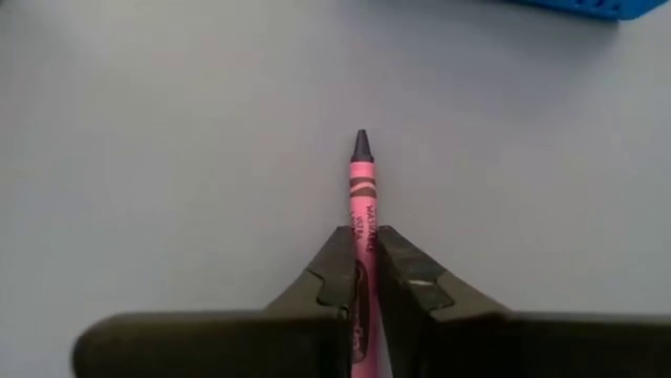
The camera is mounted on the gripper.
[request] Can you tell how far the pink crayon seen at (362,179) is from the camera?
[reply] 4 inches.
[request] Give the depth of pixel (395,339) relative to the camera.
[reply] 3 inches.
[request] In this picture, how far from the camera is pixel (430,131)?
[reply] 5 inches.
[request] the depth at pixel (133,151)?
[reply] 5 inches.
[request] What depth does the camera see pixel (550,149) at?
[reply] 5 inches.
